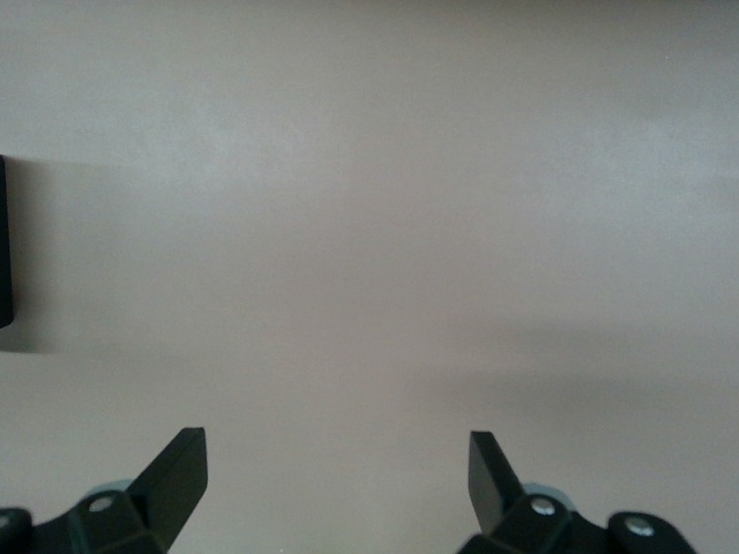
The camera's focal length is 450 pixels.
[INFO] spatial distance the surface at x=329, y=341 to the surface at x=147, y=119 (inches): 14.2
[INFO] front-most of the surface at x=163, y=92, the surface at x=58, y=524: surface at x=58, y=524
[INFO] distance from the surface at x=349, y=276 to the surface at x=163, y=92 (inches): 12.7
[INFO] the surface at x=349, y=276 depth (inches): 22.6
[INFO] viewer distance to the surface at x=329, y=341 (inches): 23.1
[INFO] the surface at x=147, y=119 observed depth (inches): 21.8
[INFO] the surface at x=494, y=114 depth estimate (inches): 21.4
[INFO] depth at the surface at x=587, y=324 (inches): 22.7
